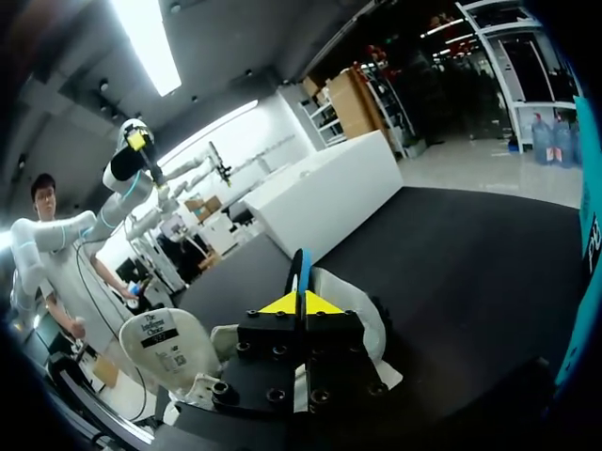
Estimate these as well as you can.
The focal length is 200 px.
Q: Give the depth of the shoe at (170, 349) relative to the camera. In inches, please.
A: Around 4 in.
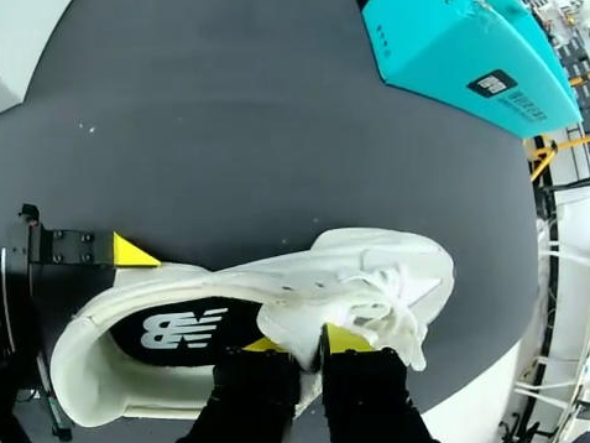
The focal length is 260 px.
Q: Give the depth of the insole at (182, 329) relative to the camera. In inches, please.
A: Around 6 in.
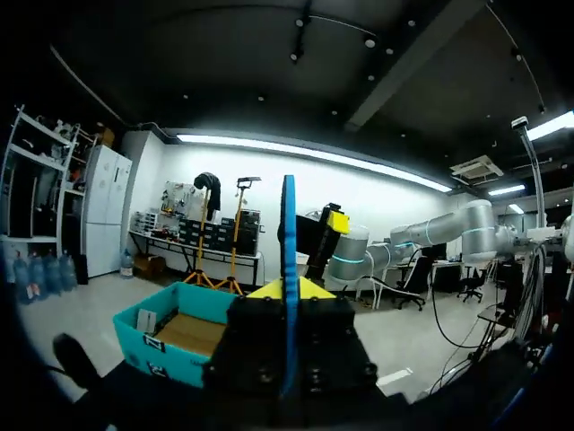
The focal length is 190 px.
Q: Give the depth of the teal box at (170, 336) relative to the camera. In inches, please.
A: Around 17 in.
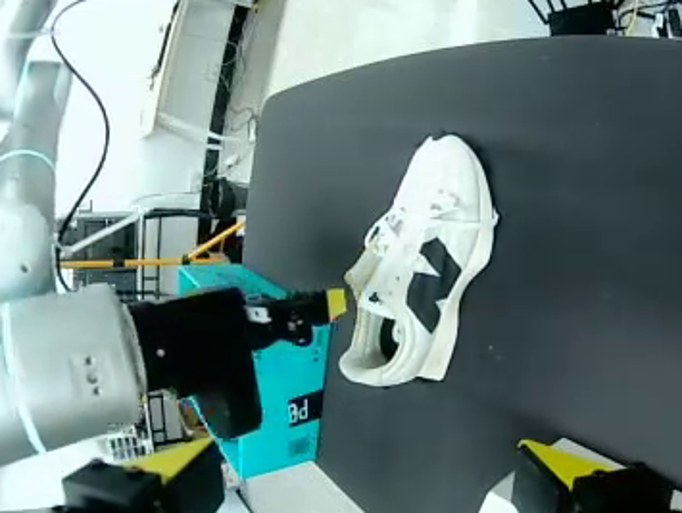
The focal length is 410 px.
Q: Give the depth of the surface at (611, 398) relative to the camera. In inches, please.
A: Around 12 in.
